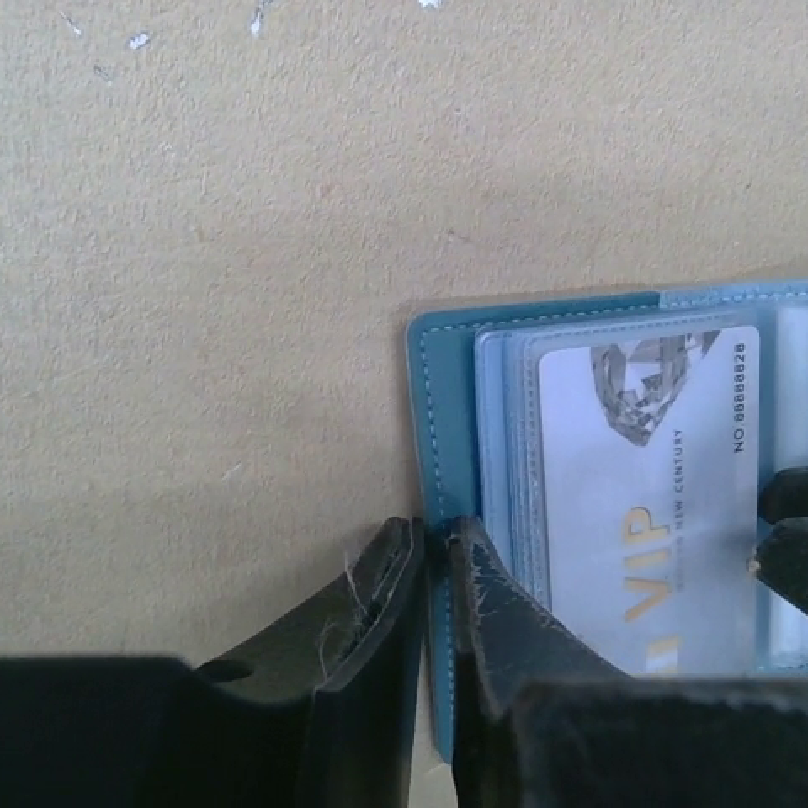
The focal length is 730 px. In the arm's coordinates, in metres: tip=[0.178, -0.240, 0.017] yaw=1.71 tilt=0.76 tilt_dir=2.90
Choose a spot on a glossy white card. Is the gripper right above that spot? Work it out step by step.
Glossy white card: pixel (642, 489)
Spot straight below the gripper: (425, 522)
Offset right in the picture ≈ 0.045 m
Offset up in the picture ≈ 0.007 m
Picture right, in the arm's axes = (cos(yaw), sin(yaw)) = (cos(1.71), sin(1.71)) = (-0.139, 0.990)
Picture up, in the arm's axes = (-sin(yaw), cos(yaw)) = (-0.990, -0.139)
Move = offset right × picture right + offset up × picture up = 0.045 × (-0.139, 0.990) + 0.007 × (-0.990, -0.139) = (-0.013, 0.044) m
New position = tip + move = (0.178, -0.240) + (-0.013, 0.044) = (0.165, -0.196) m
Distance to move = √((-0.013)² + 0.044²) = 0.046 m
Lined up (within 0.02 m)? 0.046 ≥ 0.02, so no
